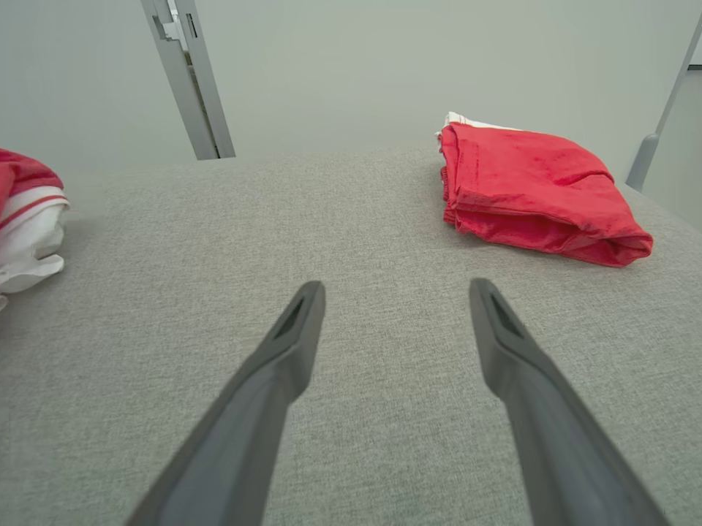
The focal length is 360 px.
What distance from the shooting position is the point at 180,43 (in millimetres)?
629

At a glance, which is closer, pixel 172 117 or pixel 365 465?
pixel 365 465

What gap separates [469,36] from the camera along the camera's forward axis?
2.133ft

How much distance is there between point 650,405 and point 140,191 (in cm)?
44.3

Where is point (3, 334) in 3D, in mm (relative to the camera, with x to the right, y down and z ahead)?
(-213, 44, 229)

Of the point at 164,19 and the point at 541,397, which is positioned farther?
the point at 164,19

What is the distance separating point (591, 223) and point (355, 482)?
8.21 inches

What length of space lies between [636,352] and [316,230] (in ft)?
0.753

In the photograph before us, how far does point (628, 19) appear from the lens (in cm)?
64.4

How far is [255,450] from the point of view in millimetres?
67

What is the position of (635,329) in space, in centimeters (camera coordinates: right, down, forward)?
(17.3, 4.1, 20.4)

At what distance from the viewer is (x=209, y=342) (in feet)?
0.704

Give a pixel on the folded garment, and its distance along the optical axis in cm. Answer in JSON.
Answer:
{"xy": [537, 190], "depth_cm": 26.0}

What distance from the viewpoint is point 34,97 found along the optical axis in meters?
0.658

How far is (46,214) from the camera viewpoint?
10.25 inches

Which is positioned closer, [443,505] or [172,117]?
[443,505]

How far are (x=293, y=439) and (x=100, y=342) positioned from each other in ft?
0.434

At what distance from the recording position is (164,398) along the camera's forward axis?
0.629 ft
